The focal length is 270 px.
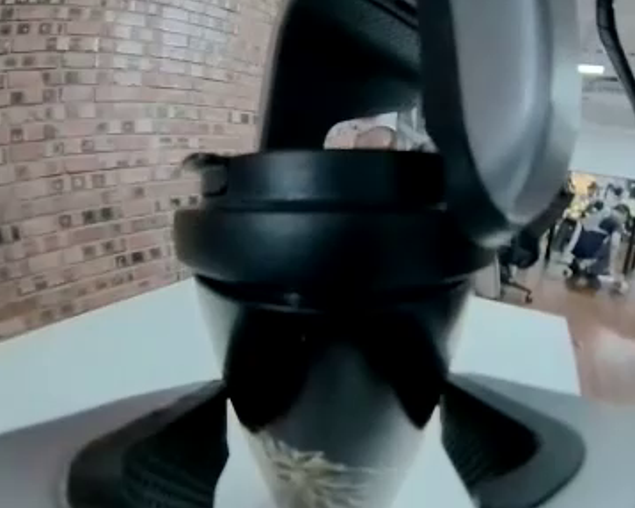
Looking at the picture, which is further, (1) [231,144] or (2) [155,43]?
(1) [231,144]

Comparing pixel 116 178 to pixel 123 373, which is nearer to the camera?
pixel 123 373

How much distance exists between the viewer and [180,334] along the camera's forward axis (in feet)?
1.063

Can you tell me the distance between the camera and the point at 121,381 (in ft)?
0.761

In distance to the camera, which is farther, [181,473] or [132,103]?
[132,103]

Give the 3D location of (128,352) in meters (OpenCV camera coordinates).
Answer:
(-0.231, 0.121, 0.277)

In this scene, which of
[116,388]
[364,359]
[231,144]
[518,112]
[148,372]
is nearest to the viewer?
[518,112]

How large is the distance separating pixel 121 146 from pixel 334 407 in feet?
3.546

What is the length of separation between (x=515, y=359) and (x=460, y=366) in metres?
0.078

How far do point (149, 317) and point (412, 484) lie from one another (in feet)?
1.264

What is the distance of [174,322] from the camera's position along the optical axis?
350 mm

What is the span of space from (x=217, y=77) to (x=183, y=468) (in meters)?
1.290

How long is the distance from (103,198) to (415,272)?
1.066 meters

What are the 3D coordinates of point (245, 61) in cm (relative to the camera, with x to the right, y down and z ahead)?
(-33.6, -89.2, 105.0)

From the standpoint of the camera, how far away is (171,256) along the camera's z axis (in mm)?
1012

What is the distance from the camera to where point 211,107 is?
100.2 cm

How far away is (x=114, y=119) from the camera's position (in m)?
0.738

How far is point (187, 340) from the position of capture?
1.030 ft

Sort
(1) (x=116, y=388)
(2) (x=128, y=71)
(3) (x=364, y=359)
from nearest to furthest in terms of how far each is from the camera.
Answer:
(3) (x=364, y=359)
(1) (x=116, y=388)
(2) (x=128, y=71)

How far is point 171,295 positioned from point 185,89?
909 mm

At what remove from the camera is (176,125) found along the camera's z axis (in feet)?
2.989

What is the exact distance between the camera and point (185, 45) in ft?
2.744

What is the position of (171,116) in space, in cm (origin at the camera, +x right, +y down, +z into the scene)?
(-56.6, -53.0, 88.5)
